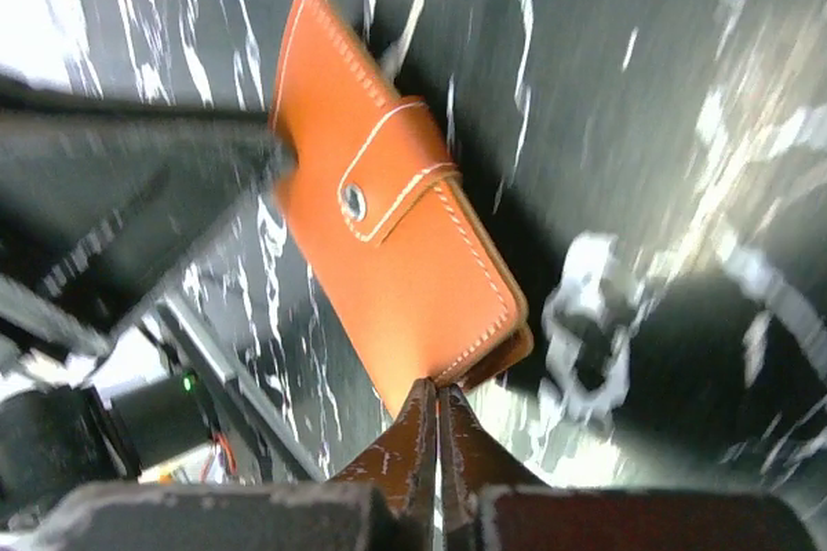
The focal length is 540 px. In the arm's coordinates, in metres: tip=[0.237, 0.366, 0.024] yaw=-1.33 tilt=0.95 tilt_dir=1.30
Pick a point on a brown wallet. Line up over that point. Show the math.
Brown wallet: at (427, 299)
Where the gripper would land: (474, 381)
Gap right in the image ≈ 0.000 m
Gap up in the image ≈ 0.031 m
Image right, in the arm's axes = (cos(yaw), sin(yaw)) = (cos(-1.33), sin(-1.33)) = (0.238, -0.971)
Image up, in the arm's axes = (-sin(yaw), cos(yaw)) = (0.971, 0.238)
Move = gap right × image right + gap up × image up = 0.000 × (0.238, -0.971) + 0.031 × (0.971, 0.238) = (0.030, 0.007) m
Target = tip + move = (0.237, 0.366) + (0.030, 0.007) = (0.267, 0.373) m
Distance to move = √(0.030² + 0.007²) = 0.031 m
Lined up before the move (within 0.02 m)? 0.031 ≥ 0.02, so no
